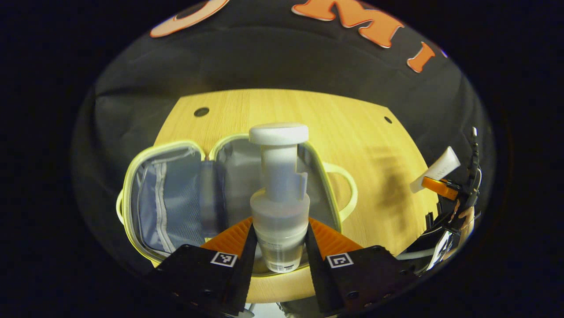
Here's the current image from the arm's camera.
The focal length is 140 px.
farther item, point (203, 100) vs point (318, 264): Point (203, 100)
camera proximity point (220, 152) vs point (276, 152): Point (276, 152)
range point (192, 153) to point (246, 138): 6 inches
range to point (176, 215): 9 inches
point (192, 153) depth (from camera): 12 inches
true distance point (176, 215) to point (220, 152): 8 inches
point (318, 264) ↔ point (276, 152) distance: 3 inches
